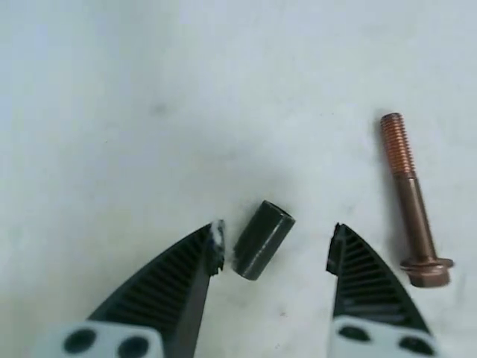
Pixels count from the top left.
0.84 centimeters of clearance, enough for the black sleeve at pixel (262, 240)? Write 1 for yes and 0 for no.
0
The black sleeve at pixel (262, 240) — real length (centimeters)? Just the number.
3.8
